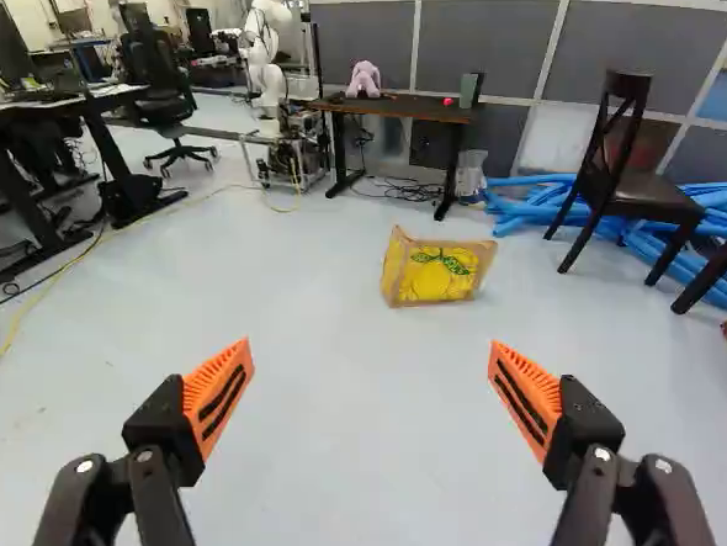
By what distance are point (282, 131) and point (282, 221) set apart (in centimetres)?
66.0

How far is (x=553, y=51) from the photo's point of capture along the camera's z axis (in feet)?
5.729

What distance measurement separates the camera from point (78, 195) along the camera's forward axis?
98.98 inches

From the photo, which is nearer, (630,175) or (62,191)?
(630,175)

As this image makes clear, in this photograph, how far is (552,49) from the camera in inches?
68.70

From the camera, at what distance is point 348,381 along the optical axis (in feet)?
3.527

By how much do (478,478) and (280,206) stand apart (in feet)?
6.610

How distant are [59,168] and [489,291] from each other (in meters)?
3.977

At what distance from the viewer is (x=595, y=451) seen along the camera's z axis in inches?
3.97

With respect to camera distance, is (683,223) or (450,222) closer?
(683,223)

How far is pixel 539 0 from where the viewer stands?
5.379 feet

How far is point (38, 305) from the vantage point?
1439 mm

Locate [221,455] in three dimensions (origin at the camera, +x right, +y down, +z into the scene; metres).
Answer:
(-0.437, 0.560, 0.884)

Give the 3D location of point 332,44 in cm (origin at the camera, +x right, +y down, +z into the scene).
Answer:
(-22.0, -160.5, 214.6)

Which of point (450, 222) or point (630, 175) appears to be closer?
point (630, 175)

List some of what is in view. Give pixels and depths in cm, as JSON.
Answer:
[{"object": "pink plush toy", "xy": [365, 79], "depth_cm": 196.7}, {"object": "dark table", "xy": [397, 106], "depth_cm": 183.3}, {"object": "bag", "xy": [436, 270], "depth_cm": 133.6}]

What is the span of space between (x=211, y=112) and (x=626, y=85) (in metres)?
5.138

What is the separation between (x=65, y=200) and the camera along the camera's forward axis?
8.022 ft
